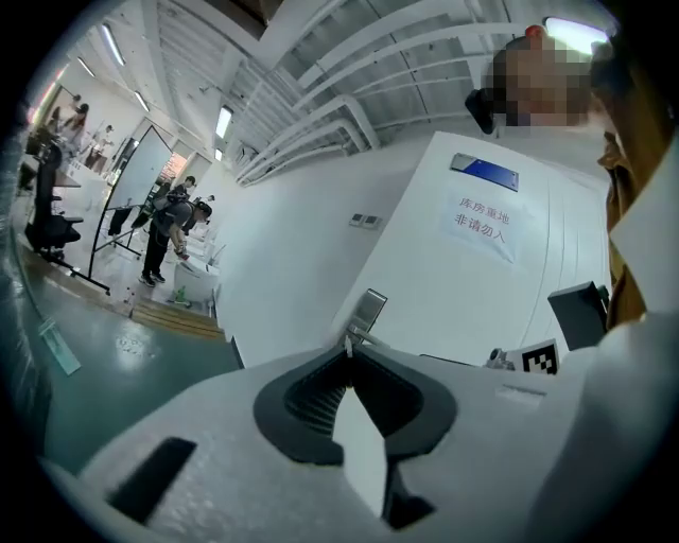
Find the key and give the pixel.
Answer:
(347, 342)

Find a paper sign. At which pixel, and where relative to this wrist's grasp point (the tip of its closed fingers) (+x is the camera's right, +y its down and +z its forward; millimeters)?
(483, 221), offset (458, -214, 303)

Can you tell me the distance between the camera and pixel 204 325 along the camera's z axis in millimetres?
1447

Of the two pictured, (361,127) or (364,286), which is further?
(361,127)

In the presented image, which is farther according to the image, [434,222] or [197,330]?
[197,330]

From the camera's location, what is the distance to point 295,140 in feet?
4.790

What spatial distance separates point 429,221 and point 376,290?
29.7 centimetres

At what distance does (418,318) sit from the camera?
0.434 meters

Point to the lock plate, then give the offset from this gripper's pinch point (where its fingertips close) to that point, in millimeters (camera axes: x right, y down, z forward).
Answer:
(368, 312), offset (79, 83, 387)

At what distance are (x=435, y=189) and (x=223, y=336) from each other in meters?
2.178

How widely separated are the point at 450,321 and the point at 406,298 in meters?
0.145

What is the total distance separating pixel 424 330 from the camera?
41.7 centimetres

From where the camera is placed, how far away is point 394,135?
3.522ft

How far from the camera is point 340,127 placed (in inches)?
41.79

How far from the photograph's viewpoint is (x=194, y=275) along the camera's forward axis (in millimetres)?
1656

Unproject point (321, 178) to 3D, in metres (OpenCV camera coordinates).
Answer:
(-0.184, -0.869, 1.398)

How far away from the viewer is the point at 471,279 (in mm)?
396

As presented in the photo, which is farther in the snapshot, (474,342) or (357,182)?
(357,182)

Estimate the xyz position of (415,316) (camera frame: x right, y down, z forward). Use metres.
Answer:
(0.219, 0.139, 0.439)

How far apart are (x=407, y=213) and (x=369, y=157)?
93.0 centimetres
